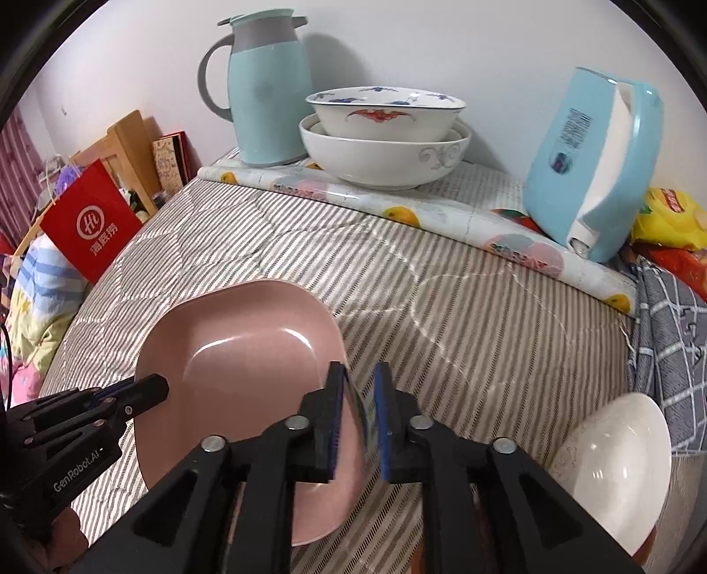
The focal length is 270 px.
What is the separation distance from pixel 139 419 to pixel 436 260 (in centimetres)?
26.3

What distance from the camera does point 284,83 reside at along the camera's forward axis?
257 millimetres

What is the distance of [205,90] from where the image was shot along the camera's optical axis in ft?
0.800

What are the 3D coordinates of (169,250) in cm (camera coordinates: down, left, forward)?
(-6.3, 23.4, 27.2)

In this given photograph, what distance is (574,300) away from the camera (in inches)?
8.05

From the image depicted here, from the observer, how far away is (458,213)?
0.764 ft

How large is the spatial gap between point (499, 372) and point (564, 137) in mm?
233

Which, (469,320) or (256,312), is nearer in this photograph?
(256,312)

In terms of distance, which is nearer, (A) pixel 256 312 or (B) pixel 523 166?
(A) pixel 256 312

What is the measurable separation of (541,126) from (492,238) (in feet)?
0.735

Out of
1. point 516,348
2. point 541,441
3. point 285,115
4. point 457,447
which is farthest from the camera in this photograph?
point 285,115

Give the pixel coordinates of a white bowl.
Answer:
(619,459)

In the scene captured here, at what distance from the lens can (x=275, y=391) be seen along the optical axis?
0.486 feet

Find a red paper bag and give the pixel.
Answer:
(91, 221)

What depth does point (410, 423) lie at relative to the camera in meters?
0.077

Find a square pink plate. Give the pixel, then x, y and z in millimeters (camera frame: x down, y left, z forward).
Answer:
[239,353], at (34, 77, 162)

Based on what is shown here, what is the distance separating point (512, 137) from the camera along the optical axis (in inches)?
11.36

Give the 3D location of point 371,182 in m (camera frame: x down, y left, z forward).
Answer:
(-0.117, -0.012, 0.250)

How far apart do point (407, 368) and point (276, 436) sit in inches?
5.07

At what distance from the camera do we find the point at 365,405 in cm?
17.1

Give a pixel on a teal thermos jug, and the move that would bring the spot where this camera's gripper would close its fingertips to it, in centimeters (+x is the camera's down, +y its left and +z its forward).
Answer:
(265, 93), offset (-30.2, 12.0, 12.9)

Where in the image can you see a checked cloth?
(667, 349)

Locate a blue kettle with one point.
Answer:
(588, 164)
